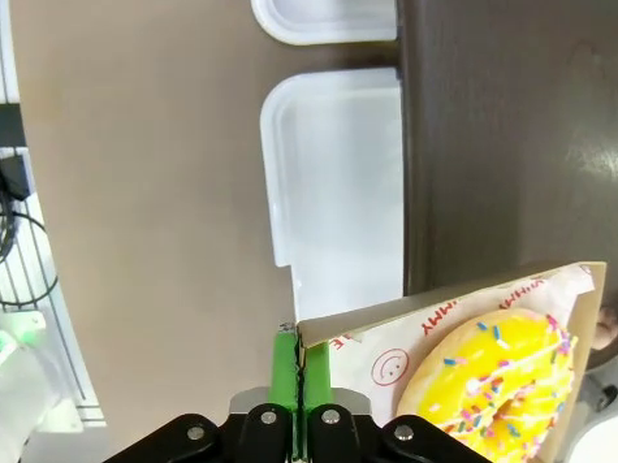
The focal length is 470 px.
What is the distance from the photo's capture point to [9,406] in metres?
0.532

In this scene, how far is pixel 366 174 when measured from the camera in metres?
0.464

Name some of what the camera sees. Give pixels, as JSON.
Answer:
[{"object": "cardboard boat", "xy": [380, 351]}, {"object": "yellow sprinkled donut", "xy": [496, 384]}]

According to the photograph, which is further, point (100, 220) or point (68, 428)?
point (68, 428)

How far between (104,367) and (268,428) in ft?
1.579

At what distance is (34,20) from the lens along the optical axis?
373mm

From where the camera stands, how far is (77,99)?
0.407 m

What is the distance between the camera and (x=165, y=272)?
0.475 m

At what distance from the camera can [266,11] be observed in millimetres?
383

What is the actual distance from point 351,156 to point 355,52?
0.101 m

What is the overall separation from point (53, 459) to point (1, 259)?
15.83 inches

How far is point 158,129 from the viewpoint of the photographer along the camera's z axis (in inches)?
16.83

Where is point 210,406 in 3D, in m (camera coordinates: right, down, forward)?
(-0.118, 0.213, 0.537)

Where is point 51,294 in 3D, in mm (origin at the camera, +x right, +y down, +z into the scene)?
(-377, 93, 618)

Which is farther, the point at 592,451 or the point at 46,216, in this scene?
the point at 592,451

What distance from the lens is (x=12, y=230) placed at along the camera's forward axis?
0.578 metres

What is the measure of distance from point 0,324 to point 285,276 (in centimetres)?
47.9
